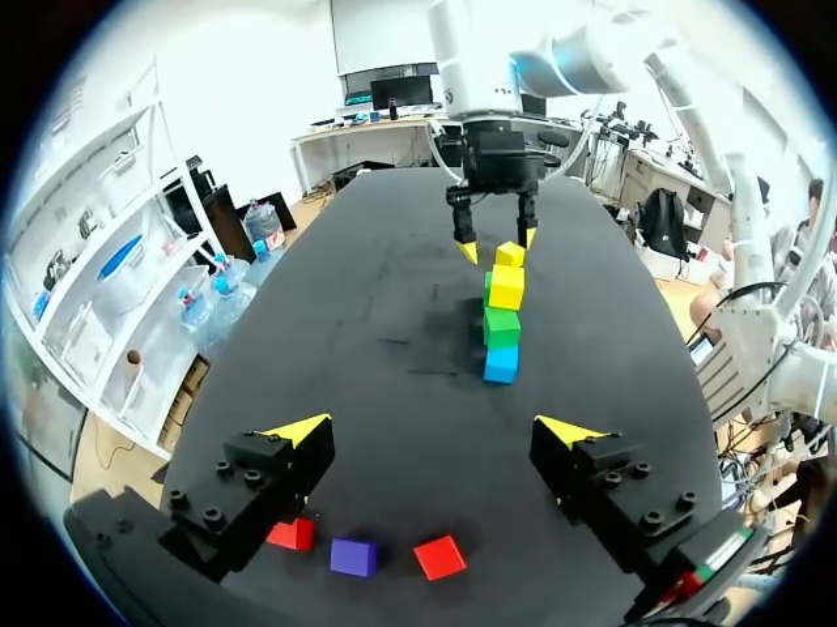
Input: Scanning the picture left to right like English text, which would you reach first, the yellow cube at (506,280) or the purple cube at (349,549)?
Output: The purple cube
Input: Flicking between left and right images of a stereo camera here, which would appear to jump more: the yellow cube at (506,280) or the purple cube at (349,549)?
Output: The purple cube
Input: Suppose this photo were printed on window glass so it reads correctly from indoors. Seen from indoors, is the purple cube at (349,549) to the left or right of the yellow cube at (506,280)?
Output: Left
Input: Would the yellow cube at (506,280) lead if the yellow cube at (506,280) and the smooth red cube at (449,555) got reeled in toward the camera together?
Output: No
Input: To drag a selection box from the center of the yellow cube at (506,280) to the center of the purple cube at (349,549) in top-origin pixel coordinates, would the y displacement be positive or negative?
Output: Positive
